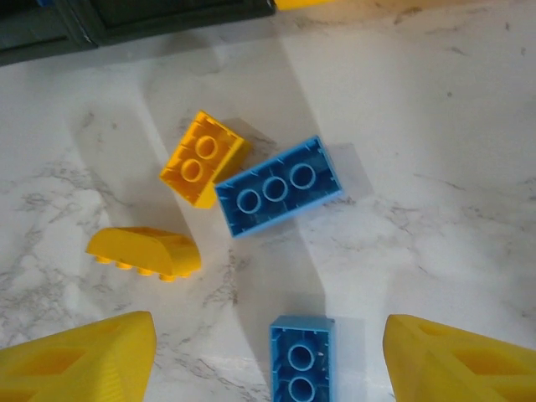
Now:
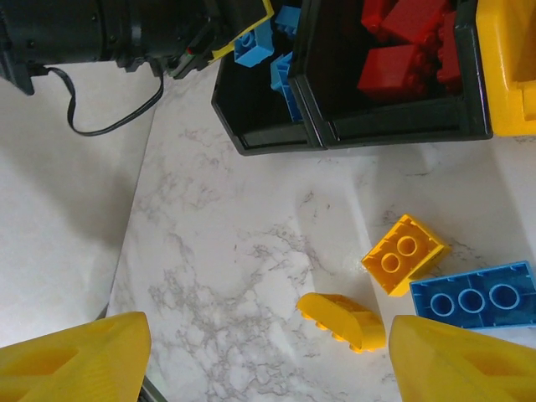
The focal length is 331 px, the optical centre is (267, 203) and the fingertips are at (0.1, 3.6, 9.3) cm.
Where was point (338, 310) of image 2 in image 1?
[139, 239]
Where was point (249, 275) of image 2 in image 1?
[22, 236]
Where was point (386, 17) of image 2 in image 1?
out of view
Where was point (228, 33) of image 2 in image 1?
out of view
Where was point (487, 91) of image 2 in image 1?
out of view
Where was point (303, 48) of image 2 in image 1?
out of view
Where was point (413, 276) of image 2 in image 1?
[217, 180]
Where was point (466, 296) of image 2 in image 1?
[269, 185]
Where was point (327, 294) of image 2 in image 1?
[125, 227]
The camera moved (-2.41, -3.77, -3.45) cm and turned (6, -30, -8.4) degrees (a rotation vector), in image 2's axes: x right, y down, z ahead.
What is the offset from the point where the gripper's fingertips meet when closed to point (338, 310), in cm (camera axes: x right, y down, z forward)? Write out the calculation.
Same point in image 1: (139, 239)
Lens distortion: small
Without the rotation = (139, 239) rotated by (-6, 30, 8.4) degrees = (311, 266)
Parallax in y = 266 - 310 = -44 px
Pixels from centre = 266 - 203 = 63 px
Depth = (focal length * move down - pixels from centre * move ahead) / parallax = (331 * (-3.77) - 63 * (-3.45)) / (-44) = (-1247.87 - (-217.35)) / (-44) = -1030.52 / (-44) = 23.4 cm
Right of the camera = (x - centre x) * depth / focal length = (338 - 267) * 23.4 / 331 = 5.0 cm
Down from the camera = (y - centre y) * depth / focal length = (310 - 203) * 23.4 / 331 = 7.6 cm
From the fingertips = (right, down, depth) - fingertips = (5.0, 7.6, 23.4) - (0.1, 3.6, 9.3) = (4.9, 4.0, 14.1) cm
Would closing now pinch that exact spot? no
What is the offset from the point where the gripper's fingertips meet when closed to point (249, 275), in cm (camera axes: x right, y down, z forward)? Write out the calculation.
Same point in image 1: (22, 236)
Lens distortion: small
Without the rotation = (22, 236) rotated by (-6, 30, 8.4) degrees = (224, 244)
Parallax in y = 244 - 275 = -31 px
Pixels from centre = 244 - 203 = 41 px
Depth = (focal length * move down - pixels from centre * move ahead) / parallax = (331 * (-3.77) - 41 * (-3.45)) / (-31) = (-1247.87 - (-141.45)) / (-31) = -1106.42 / (-31) = 35.7 cm
Right of the camera = (x - centre x) * depth / focal length = (249 - 267) * 35.7 / 331 = -1.9 cm
Down from the camera = (y - centre y) * depth / focal length = (275 - 203) * 35.7 / 331 = 7.8 cm
From the fingertips = (right, down, depth) - fingertips = (-1.9, 7.8, 35.7) - (0.1, 3.6, 9.3) = (-2.0, 4.2, 26.4) cm
Would closing now pinch that exact spot? no
